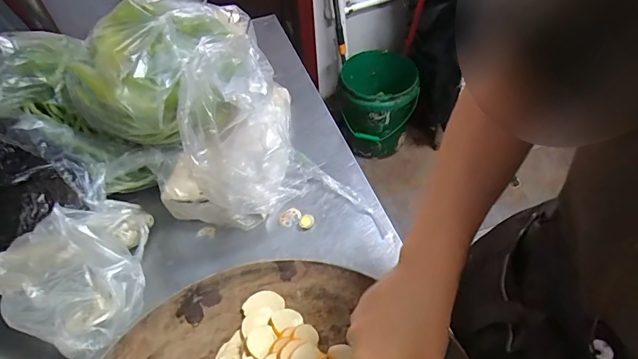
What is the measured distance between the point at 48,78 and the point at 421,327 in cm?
70.0

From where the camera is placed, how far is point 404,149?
5.465 feet

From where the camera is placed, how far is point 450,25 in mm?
1349

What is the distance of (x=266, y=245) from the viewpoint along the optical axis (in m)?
0.643

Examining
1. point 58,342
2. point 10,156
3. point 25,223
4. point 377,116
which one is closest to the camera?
point 58,342

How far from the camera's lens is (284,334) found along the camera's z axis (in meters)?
0.455

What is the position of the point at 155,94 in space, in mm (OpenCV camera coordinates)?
(-236, -122, 606)

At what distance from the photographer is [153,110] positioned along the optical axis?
0.611 m

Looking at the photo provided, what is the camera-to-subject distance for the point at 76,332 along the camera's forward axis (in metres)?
0.543

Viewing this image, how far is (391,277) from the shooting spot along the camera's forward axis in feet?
1.209

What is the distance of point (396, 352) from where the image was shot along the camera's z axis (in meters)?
0.332

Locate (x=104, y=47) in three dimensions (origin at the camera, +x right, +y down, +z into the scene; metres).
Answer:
(-0.321, -0.197, 0.629)

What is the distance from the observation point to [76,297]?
527 millimetres

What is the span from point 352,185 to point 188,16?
38.9 centimetres

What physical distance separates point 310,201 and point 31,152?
45.9cm

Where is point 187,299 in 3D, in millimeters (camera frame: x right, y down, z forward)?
(-163, 148, 519)

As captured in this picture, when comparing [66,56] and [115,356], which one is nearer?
[115,356]

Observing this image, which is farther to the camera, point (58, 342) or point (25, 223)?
point (25, 223)

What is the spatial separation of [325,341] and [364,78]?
1.246 metres

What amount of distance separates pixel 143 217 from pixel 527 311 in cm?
54.6

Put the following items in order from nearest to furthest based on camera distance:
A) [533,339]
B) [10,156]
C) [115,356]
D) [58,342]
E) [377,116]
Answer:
[533,339] → [115,356] → [58,342] → [10,156] → [377,116]

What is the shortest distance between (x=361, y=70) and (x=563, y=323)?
1.321 meters

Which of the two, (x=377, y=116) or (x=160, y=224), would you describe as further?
(x=377, y=116)
